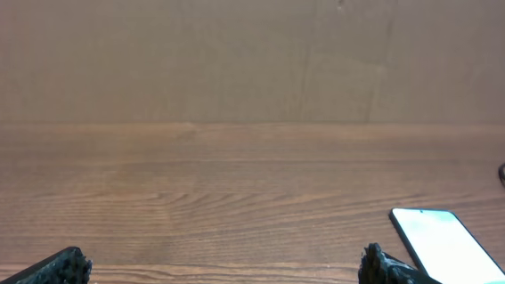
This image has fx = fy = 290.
Input: Does the TCP fall short of the phone after 40 cm along its heading?
a. No
b. Yes
Output: a
Input: how far sideways is the phone from the tool tip
a. right by 23 cm
b. left by 23 cm
Output: a
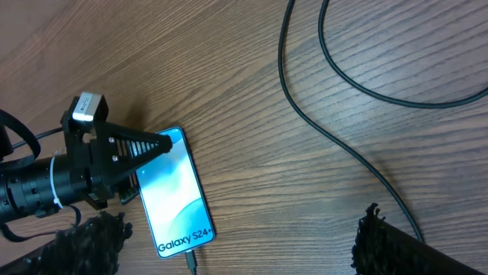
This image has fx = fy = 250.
Input: Does the TCP fall short of the phone after 8 cm along its heading?
a. Yes
b. No
Output: a
Input: how far sideways is the phone from the tool tip
a. right by 10 cm
b. left by 10 cm
Output: b
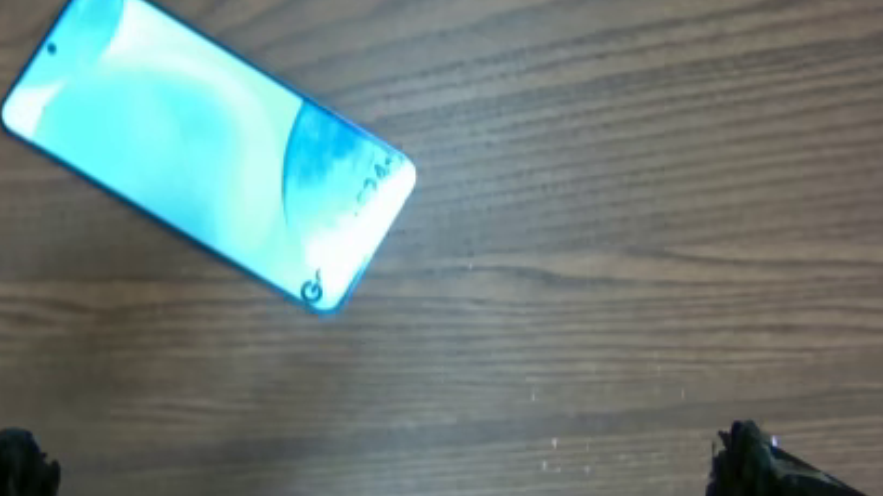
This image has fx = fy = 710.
Input: Does the TCP fall short of the phone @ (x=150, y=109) after 46 cm along its heading?
a. Yes
b. No
Output: b
Input: how far sideways is the phone from the tool tip
a. right by 10 cm
b. left by 10 cm
Output: b
